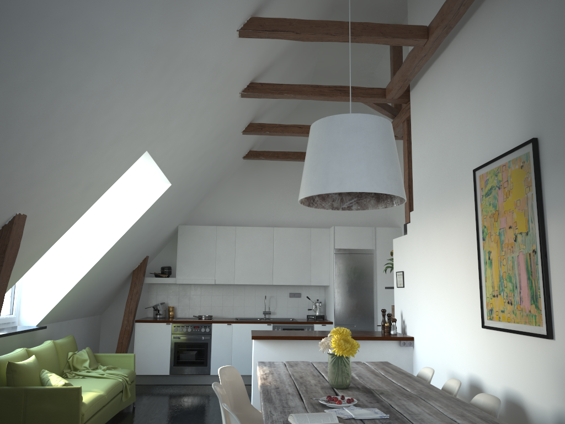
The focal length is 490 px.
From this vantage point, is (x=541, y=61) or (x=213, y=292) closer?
(x=541, y=61)

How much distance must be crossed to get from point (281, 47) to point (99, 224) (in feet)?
9.43

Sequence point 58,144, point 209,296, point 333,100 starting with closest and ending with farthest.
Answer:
point 58,144 → point 333,100 → point 209,296

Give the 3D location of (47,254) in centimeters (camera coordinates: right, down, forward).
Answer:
(-266, 48, 553)

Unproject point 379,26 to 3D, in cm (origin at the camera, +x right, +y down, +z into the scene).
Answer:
(82, -156, 413)

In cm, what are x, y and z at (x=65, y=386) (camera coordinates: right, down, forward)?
(-170, 137, 385)

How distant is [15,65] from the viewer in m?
2.26

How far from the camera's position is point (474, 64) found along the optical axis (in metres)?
3.84

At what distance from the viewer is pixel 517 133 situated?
125 inches

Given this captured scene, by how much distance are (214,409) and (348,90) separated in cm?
394

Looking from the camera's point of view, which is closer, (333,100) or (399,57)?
(333,100)

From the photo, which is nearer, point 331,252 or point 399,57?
point 399,57

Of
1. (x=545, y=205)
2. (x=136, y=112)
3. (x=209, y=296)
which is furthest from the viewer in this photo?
(x=209, y=296)

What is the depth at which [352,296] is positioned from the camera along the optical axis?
739 cm

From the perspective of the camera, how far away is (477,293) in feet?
12.1

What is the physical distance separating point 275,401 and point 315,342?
2425 millimetres

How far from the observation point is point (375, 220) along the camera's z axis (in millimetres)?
8396

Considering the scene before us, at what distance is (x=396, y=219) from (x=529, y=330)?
196 inches

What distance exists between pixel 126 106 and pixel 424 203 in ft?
9.72

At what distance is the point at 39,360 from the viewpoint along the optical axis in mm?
4602

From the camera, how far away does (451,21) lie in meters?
3.87

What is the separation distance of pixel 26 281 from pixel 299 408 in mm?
4183

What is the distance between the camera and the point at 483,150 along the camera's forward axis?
3.66 metres
